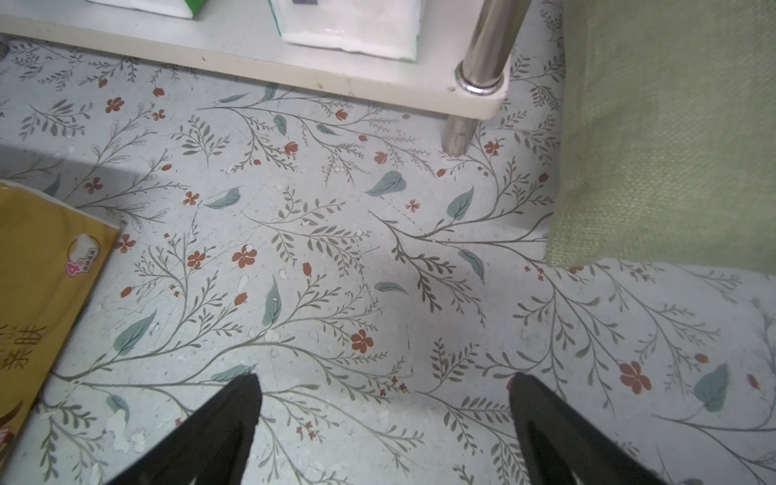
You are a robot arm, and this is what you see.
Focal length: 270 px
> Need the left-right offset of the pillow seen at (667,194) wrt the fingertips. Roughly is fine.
right by 12 cm
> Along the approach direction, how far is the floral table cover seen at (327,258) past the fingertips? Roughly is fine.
11 cm
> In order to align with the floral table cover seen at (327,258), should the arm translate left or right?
left
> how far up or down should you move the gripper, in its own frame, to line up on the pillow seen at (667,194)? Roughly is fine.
up by 5 cm
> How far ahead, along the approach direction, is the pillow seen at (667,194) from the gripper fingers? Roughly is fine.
5 cm
